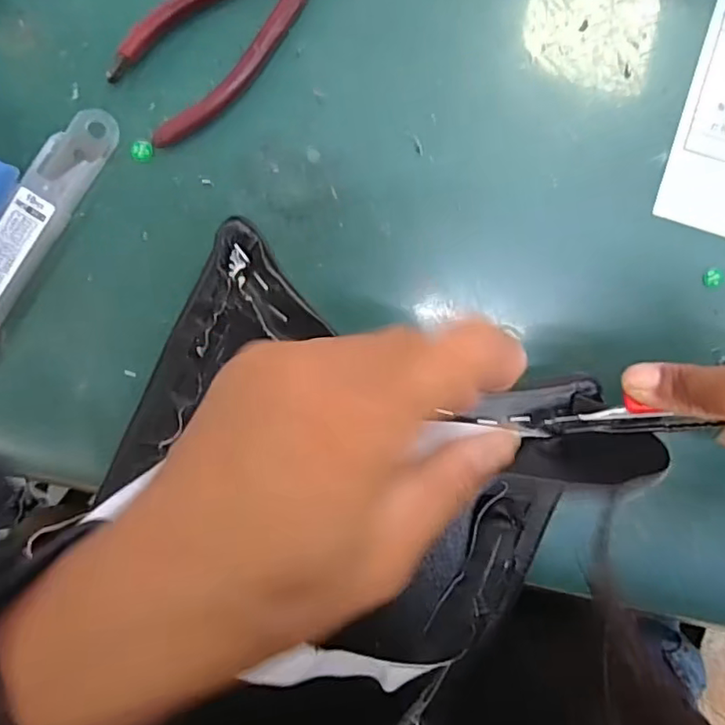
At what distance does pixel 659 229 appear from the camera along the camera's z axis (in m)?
0.278

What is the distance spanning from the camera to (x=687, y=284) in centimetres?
28.3

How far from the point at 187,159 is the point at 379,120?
95 millimetres

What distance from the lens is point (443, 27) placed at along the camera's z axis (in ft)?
0.857

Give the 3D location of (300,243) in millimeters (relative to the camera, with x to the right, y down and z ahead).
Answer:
(-30, -59, 273)

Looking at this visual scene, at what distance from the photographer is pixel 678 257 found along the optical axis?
0.280m

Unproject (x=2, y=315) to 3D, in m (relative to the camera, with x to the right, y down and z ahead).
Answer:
(-0.171, -0.023, 0.271)

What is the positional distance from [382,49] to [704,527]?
284 millimetres

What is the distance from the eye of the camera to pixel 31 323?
27.7cm

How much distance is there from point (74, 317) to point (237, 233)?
105mm

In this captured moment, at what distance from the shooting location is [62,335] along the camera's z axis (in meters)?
0.279

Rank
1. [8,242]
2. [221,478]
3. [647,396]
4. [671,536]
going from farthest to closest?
[671,536], [8,242], [647,396], [221,478]

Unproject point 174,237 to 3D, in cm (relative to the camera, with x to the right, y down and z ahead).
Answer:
(-9.1, -6.2, 27.4)

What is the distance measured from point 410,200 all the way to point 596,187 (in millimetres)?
91

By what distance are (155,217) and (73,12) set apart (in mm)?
107

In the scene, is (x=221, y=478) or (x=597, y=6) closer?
(x=221, y=478)

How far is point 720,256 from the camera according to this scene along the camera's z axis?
0.917ft

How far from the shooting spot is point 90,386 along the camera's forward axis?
27.9 cm

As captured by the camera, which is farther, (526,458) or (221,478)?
(526,458)

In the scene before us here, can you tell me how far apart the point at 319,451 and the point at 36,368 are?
20.1cm

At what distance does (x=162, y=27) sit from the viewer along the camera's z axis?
0.840 ft

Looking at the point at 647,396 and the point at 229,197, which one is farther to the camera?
the point at 229,197

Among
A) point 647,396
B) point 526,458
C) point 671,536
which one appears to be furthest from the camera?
point 671,536
